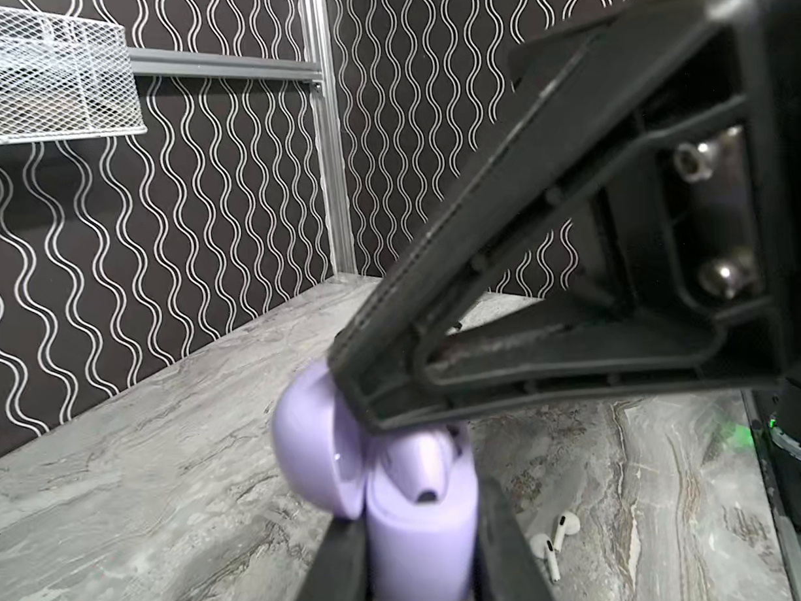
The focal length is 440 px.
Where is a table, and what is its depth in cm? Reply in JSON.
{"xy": [84, 533], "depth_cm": 37.8}
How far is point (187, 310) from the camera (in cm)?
71.0
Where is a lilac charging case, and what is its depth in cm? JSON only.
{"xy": [422, 554], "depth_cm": 7.2}
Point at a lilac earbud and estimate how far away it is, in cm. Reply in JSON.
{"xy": [420, 463], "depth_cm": 7.8}
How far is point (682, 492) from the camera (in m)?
0.376
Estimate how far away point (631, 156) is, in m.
0.065
